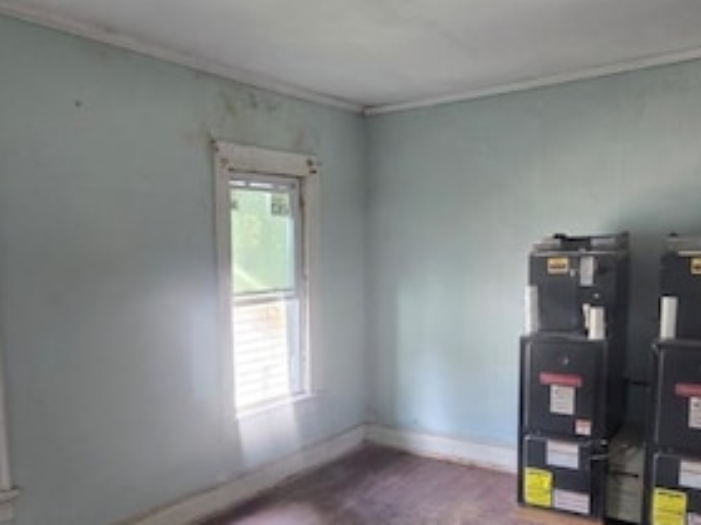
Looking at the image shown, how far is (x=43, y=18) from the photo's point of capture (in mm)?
2757

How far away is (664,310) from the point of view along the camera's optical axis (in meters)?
3.55

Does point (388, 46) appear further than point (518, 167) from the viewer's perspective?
No

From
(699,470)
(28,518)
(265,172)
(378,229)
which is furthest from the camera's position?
(378,229)

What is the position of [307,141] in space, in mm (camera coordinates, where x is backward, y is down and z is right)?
(-4497, -758, -323)

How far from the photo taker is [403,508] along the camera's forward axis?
12.6 ft

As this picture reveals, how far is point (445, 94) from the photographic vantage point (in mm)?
4754

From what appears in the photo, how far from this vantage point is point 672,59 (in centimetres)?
414

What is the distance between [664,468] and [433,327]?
5.94 ft

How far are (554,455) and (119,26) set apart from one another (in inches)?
119

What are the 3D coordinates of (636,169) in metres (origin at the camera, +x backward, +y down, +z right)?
(-4.25, -0.49, 1.57)

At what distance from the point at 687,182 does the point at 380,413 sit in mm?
2441

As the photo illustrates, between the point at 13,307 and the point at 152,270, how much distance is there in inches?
31.3

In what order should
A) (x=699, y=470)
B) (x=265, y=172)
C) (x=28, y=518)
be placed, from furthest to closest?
(x=265, y=172)
(x=699, y=470)
(x=28, y=518)

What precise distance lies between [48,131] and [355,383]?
9.84 feet

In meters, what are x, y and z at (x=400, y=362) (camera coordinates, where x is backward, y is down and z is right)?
(-5.01, 0.77, 0.33)

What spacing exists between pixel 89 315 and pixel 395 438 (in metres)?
2.83

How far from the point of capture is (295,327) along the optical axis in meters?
4.49

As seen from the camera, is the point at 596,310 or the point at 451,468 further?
the point at 451,468

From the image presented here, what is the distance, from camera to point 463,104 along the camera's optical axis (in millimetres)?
4775

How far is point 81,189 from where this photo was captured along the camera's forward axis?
9.54 feet

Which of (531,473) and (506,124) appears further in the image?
(506,124)

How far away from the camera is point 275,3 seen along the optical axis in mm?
2869
